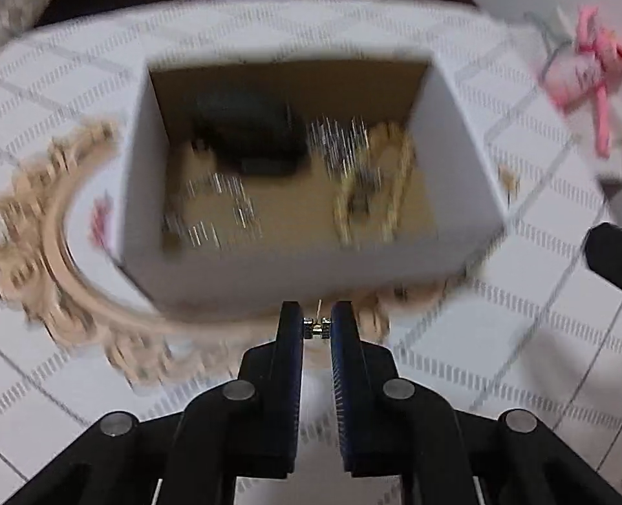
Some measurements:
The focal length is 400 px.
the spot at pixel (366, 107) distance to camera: 24.9 centimetres
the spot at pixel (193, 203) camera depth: 23.6 centimetres
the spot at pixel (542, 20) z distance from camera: 74.1 centimetres
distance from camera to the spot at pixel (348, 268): 18.6 centimetres
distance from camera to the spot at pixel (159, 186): 22.3 centimetres
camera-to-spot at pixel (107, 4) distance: 98.8 centimetres
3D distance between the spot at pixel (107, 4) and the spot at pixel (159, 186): 122.3 centimetres
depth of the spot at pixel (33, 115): 25.3 centimetres
